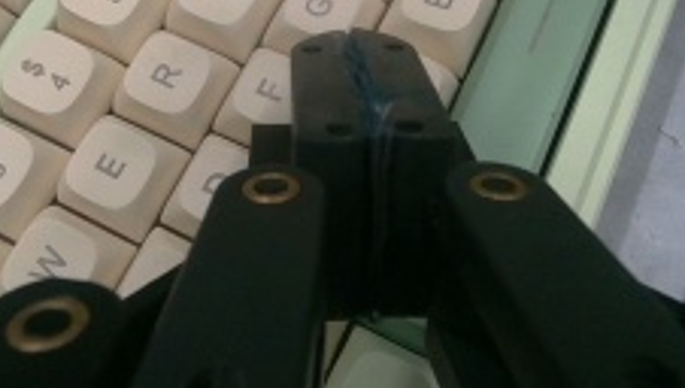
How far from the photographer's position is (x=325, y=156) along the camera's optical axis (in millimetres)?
82

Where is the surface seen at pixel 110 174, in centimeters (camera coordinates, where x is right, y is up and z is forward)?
(-3.9, 0.3, 11.0)

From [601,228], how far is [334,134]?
0.071 metres

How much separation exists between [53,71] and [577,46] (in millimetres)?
91

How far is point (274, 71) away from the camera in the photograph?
11.3 centimetres

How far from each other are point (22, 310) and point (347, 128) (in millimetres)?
43

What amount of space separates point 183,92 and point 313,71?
0.097 feet

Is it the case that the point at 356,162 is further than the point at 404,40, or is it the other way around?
the point at 404,40

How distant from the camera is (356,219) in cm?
8.6

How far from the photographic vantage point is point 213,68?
0.115m

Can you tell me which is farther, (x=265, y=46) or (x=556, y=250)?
(x=265, y=46)

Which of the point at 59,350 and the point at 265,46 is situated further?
the point at 265,46

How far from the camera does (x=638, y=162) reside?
0.442 ft

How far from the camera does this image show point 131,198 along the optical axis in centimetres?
10.9

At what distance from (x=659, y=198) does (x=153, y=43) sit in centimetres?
10.2

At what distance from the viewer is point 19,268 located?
105mm

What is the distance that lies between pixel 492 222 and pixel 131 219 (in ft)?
0.207

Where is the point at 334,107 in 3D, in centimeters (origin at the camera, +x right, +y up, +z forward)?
(-0.1, 1.2, 8.8)

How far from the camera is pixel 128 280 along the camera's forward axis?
106 mm

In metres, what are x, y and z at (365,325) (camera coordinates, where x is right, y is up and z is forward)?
(0.003, -0.019, 0.099)

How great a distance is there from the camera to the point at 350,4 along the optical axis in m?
0.116

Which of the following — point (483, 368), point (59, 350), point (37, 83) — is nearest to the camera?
point (59, 350)

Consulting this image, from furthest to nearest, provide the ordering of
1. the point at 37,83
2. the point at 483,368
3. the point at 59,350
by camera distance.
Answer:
1. the point at 37,83
2. the point at 483,368
3. the point at 59,350
